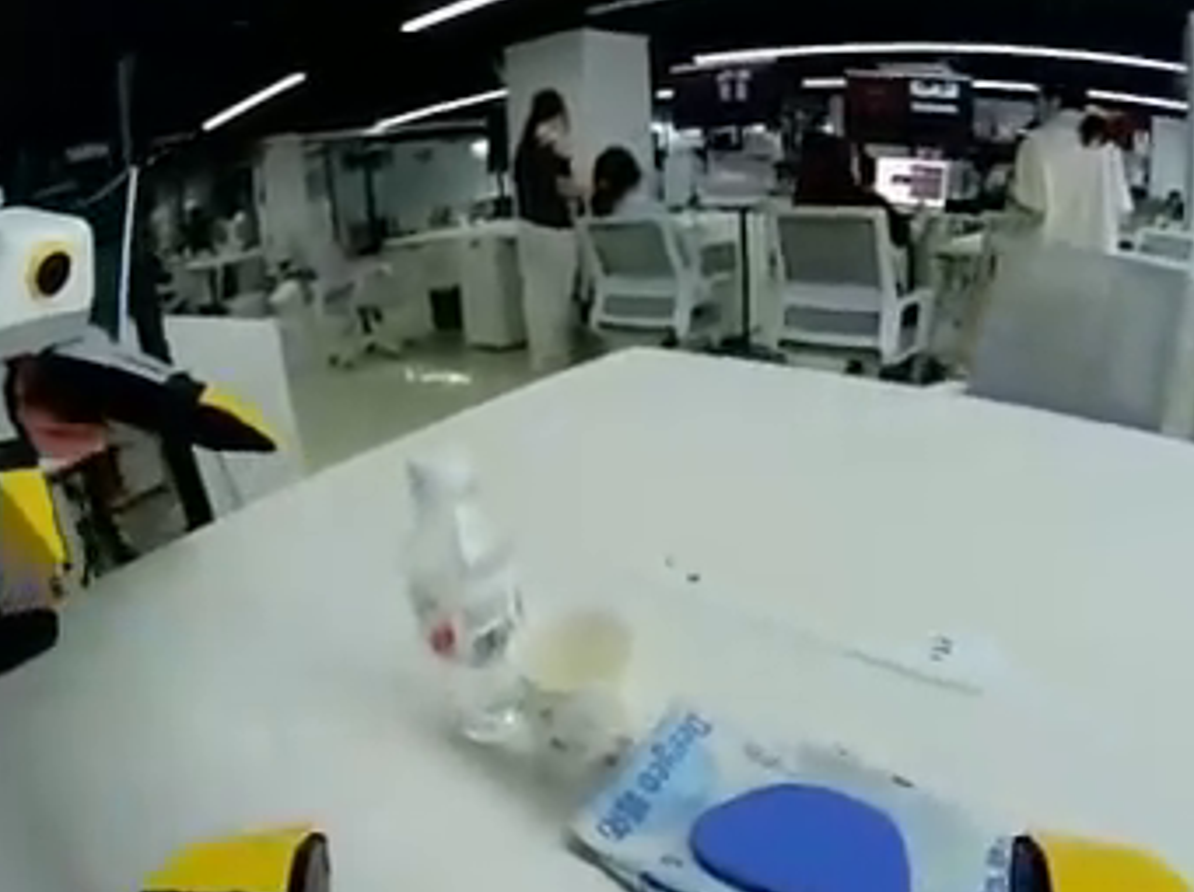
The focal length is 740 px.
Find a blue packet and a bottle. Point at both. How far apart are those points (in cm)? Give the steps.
Blue packet: at (810, 855), depth ≈ 31.9 cm
Bottle: at (456, 596), depth ≈ 37.6 cm
Offset across the image ≈ 21.2 cm
Depth offset = 37.6 − 31.9 = 5.7 cm
Distance = √(offset across the image² + depth offset²) = √(21.2² + 5.7²) = 22.0 cm
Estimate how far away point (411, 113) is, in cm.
499.8
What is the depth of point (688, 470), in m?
0.779
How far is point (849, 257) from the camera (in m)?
2.462
